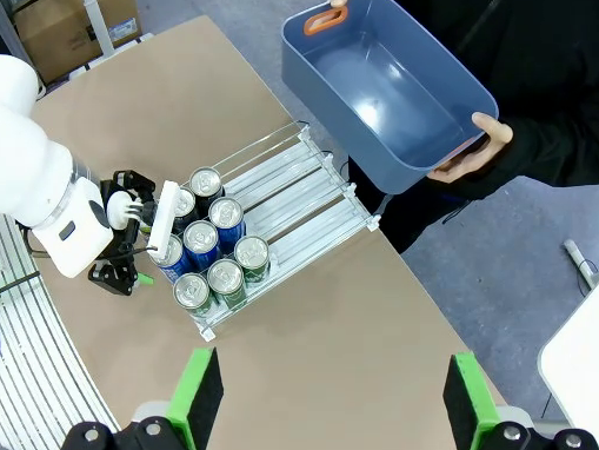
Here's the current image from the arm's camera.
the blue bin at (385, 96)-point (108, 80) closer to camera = the blue bin at (385, 96)
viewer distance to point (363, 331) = 72.5 cm
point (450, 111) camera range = 60.2 cm
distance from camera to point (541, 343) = 167.1 cm
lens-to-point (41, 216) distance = 35.0 cm
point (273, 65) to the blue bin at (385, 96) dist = 152.2 cm
